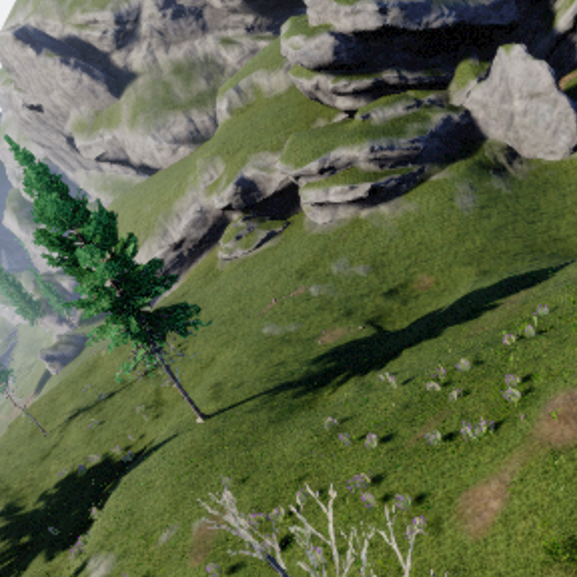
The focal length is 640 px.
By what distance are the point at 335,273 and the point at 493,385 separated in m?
22.9

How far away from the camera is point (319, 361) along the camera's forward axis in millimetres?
35131

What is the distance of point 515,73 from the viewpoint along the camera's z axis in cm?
4811

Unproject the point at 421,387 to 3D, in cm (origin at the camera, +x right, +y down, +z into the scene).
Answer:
(561, 420, 2603)

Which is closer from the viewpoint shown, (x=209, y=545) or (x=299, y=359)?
(x=209, y=545)

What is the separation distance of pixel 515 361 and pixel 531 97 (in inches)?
1203

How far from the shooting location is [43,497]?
3796 centimetres

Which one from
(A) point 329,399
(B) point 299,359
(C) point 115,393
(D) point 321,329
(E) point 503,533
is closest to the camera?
(E) point 503,533

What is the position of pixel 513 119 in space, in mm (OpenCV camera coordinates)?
(17611, -12939, 49501)

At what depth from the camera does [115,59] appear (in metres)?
79.0

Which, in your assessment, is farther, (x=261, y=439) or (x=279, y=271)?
(x=279, y=271)

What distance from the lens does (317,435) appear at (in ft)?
84.3

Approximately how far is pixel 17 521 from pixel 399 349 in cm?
2367

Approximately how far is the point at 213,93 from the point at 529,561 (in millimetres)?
67199

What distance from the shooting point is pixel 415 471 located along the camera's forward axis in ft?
66.8

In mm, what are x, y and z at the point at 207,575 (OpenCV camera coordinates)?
(-2640, 9572, 20809)

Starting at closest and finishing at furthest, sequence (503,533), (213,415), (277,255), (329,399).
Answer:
1. (503,533)
2. (329,399)
3. (213,415)
4. (277,255)

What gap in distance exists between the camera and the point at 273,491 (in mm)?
24012

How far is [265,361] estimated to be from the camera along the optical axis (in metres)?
37.6

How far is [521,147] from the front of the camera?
164ft

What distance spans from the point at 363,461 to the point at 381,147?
106ft

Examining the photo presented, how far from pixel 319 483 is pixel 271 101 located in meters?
48.1

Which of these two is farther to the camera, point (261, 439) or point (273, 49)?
point (273, 49)
